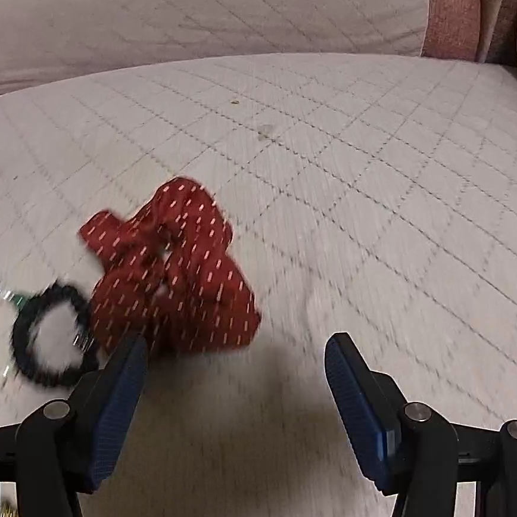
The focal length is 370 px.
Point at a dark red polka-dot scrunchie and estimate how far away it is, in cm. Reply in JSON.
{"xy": [190, 298], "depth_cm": 16.7}
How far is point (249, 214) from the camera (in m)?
0.22
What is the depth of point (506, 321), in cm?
16.2
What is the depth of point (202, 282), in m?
0.16
